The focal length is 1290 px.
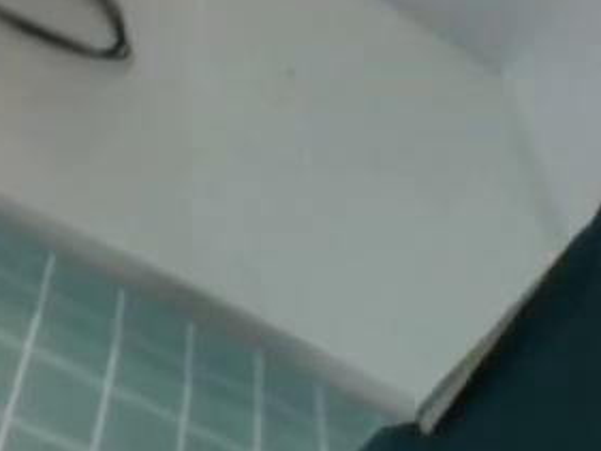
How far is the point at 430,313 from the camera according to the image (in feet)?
2.212

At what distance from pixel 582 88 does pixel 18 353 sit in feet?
1.699

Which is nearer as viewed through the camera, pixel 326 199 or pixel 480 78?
pixel 326 199

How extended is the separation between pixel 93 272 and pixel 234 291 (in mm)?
64

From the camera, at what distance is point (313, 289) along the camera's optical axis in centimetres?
63.0

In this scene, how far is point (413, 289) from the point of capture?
682 millimetres

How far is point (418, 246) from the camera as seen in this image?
723 millimetres

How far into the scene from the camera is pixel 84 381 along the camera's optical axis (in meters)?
0.523

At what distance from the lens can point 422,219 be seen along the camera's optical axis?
2.465 ft

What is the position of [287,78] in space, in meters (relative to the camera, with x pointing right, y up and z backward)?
(-0.008, 0.090, -0.796)

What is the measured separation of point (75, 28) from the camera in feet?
2.296

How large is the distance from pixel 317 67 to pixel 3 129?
28.6 centimetres

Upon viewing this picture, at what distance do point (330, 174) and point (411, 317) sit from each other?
111 millimetres

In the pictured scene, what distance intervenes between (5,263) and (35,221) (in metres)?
0.029

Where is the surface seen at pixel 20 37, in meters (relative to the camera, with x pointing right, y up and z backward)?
(-0.140, 0.094, -0.662)

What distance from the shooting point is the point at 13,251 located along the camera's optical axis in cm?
56.2

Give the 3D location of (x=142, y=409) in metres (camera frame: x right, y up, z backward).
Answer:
(-0.066, -0.076, -0.530)

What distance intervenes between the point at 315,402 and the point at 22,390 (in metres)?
0.153

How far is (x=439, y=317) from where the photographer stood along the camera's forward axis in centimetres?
67.6

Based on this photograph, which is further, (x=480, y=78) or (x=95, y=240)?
(x=480, y=78)
